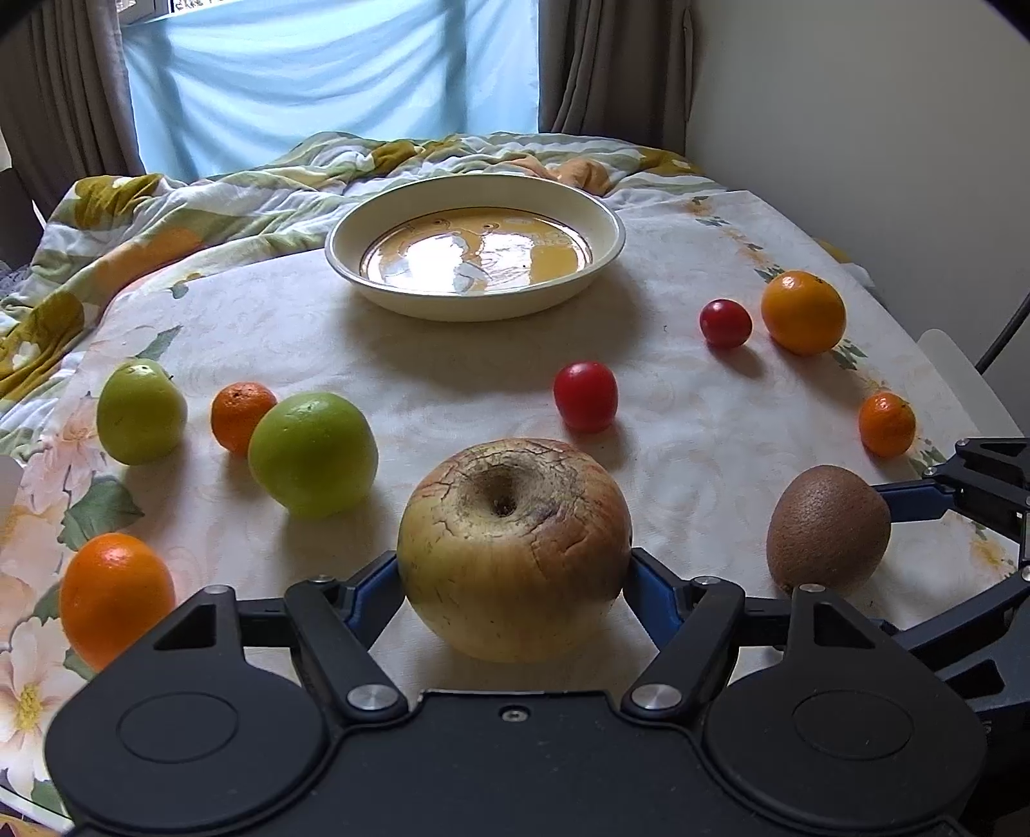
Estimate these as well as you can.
Which is narrower when measured in real life, the large wrinkled apple or the mandarin?
Answer: The mandarin
Imagine the robot picked up the empty cream bowl @ (475, 248) and placed it at the large wrinkled apple. Would it have moved the object closer to the camera or farther from the camera?
Answer: Closer
Moving the large wrinkled apple toward the mandarin: is that a move to the left or to the right in this view?
Answer: Right
Which side is the mandarin on compared to the empty cream bowl @ (475, 248) in the image, right or left?
Answer: Right
